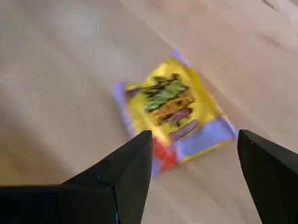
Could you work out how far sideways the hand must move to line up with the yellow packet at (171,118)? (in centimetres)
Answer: 1.5 cm to the left
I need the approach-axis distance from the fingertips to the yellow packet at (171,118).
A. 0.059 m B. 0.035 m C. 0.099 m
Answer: A
